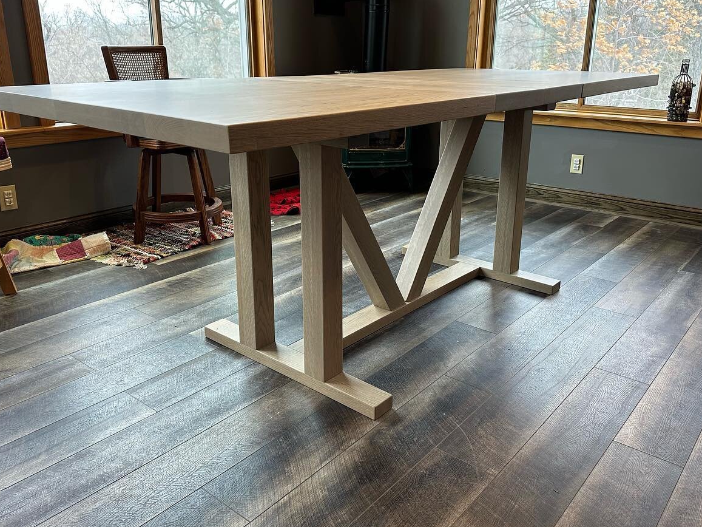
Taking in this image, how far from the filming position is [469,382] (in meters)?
1.76

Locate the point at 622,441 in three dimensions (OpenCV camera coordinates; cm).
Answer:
(68, 44, 150)

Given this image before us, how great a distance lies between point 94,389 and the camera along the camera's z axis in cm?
172

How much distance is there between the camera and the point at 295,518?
4.13ft

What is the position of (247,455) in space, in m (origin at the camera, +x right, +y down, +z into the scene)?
(-0.25, 0.46, 1.45)

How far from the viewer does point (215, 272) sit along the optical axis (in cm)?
261

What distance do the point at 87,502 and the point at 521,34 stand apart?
349 centimetres

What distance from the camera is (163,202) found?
3.21m

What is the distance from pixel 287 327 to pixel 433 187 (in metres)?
0.73

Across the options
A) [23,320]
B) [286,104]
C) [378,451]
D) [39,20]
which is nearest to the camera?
[286,104]

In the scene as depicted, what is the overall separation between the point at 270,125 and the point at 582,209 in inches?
121

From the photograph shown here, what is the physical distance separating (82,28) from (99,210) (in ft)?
3.02

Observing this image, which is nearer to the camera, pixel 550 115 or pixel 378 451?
pixel 378 451

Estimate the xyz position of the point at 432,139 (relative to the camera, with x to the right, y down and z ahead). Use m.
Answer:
(0.58, -0.88, 4.20)

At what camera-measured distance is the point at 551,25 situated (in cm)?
355

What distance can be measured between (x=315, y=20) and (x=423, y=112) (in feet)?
10.1

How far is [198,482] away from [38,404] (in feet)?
1.94

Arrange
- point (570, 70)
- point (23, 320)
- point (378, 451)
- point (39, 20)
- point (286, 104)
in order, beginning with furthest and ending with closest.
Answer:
point (570, 70)
point (39, 20)
point (23, 320)
point (378, 451)
point (286, 104)

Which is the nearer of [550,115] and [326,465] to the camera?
[326,465]

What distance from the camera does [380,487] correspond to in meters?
1.35

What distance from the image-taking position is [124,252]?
281 centimetres

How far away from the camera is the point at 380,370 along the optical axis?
1.83 metres
